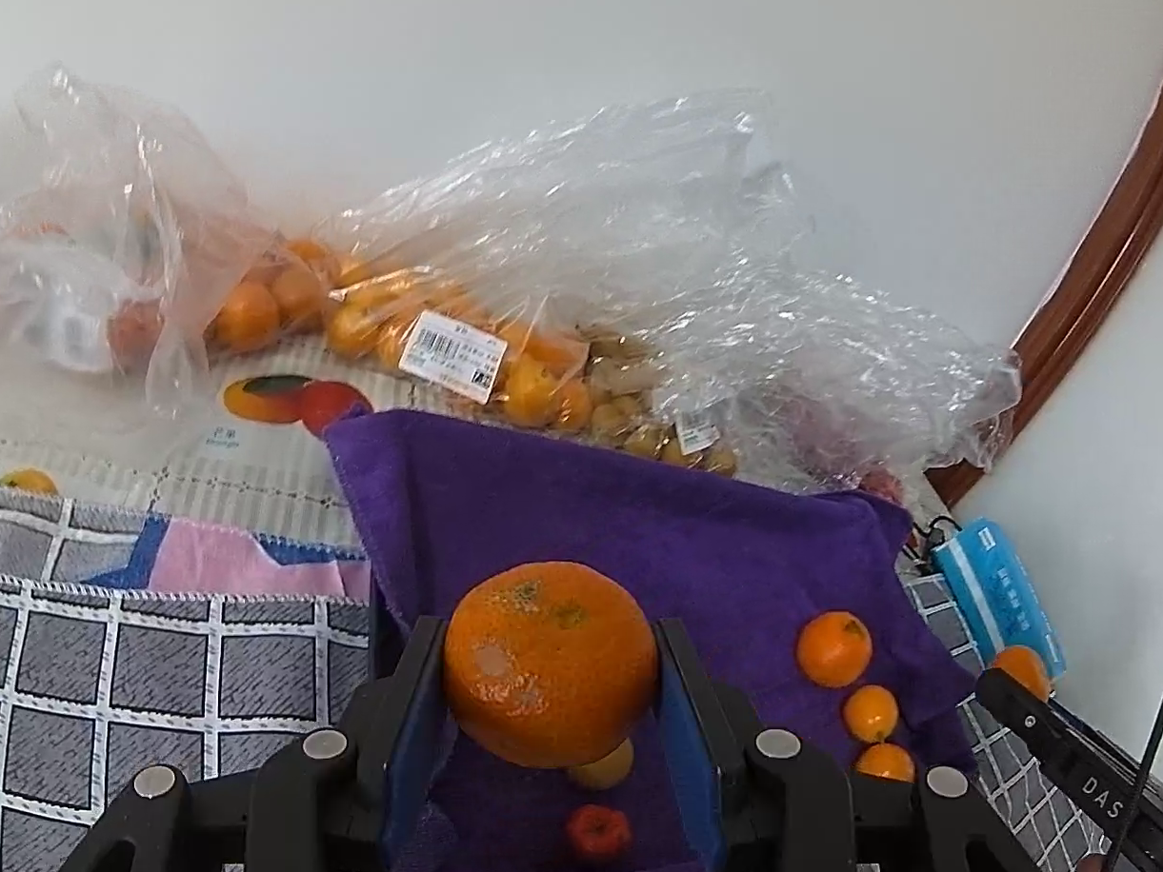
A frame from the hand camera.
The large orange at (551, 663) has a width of 0.039 m.
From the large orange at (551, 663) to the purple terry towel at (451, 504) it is 0.172 m.
